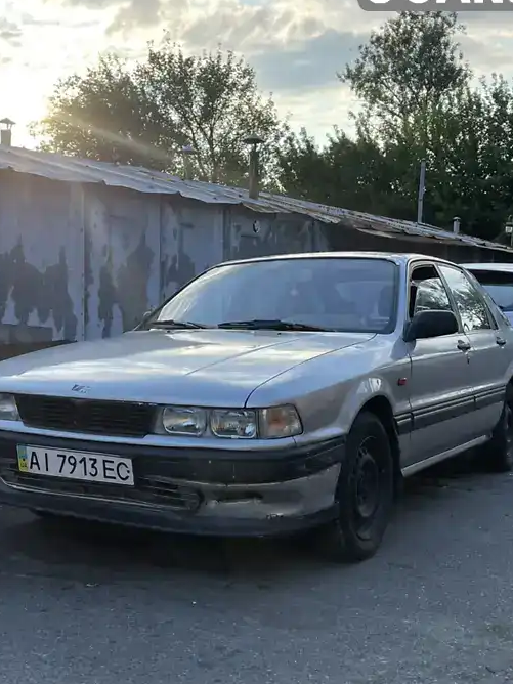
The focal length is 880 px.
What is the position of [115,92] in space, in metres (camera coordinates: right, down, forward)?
(-8.00, -14.12, 50.05)

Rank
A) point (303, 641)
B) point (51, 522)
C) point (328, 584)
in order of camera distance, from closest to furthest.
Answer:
1. point (303, 641)
2. point (328, 584)
3. point (51, 522)

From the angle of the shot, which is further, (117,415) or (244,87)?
(244,87)

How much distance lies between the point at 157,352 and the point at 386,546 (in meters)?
1.53

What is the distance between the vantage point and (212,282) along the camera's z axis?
5.46 m

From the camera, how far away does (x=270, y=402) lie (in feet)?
11.7

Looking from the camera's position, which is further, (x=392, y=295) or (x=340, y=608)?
(x=392, y=295)

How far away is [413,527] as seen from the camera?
4.89 m

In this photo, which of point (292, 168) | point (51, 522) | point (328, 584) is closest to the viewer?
point (328, 584)

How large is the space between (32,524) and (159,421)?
1441 mm

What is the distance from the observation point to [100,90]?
165 ft

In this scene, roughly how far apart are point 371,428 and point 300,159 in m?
40.8

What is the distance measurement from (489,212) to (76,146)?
83.2 feet

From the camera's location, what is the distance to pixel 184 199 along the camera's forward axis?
12.4 m

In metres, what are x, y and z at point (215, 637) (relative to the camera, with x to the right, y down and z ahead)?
(-0.15, 1.09, 3.24)

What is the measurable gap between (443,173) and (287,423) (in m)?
34.9

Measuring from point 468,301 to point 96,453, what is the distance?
10.8ft

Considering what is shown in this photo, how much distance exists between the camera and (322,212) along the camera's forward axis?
1570 centimetres

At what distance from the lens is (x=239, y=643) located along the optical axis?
320 centimetres

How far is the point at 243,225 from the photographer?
13.6 meters

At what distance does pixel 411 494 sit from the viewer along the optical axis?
574 cm

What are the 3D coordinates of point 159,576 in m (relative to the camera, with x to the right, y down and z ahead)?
(-0.43, 1.04, 3.87)

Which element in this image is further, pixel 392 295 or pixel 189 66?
pixel 189 66
